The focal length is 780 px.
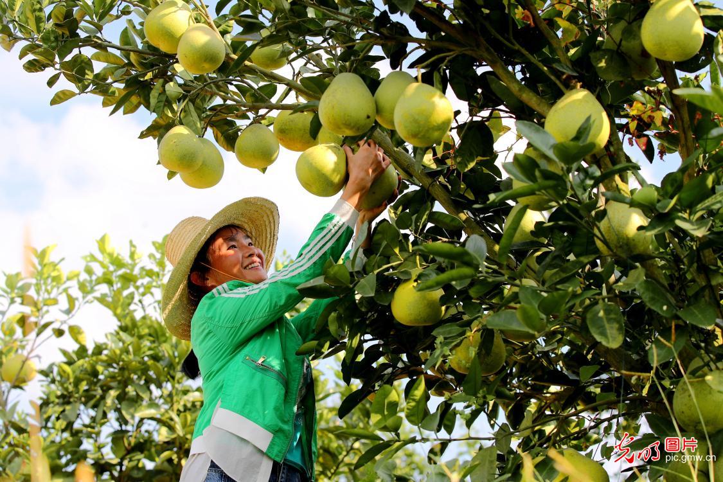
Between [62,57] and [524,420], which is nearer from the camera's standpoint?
[524,420]

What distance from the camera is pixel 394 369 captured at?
2.06 m

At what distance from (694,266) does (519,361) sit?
2.12 ft

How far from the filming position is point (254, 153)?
2.34 m

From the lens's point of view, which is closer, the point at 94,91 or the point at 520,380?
the point at 520,380

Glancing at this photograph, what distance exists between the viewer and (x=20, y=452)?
13.0ft

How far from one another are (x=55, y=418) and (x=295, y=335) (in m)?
2.62

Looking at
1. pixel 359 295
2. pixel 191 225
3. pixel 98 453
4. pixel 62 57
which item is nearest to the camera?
pixel 359 295

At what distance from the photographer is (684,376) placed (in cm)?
141

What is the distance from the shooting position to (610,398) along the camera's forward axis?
6.04 feet

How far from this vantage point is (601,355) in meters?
1.81

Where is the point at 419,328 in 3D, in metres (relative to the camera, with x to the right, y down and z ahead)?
(0.15, 0.23, 2.00)

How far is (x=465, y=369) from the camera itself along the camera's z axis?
6.47 ft

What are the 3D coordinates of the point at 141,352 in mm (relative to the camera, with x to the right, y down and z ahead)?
(-1224, 621, 4332)

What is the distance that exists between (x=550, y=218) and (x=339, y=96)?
0.55 m

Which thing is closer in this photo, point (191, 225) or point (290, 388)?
point (290, 388)

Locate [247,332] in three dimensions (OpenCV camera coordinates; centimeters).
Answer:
(-32, 26, 220)

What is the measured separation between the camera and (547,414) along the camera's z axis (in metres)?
2.15

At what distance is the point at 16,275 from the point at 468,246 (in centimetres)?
371

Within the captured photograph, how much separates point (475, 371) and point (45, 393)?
11.4 feet

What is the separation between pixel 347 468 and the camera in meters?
4.36

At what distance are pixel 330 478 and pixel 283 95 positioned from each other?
8.25 ft

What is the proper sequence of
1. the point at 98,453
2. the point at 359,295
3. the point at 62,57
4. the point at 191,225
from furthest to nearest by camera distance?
the point at 98,453, the point at 191,225, the point at 62,57, the point at 359,295
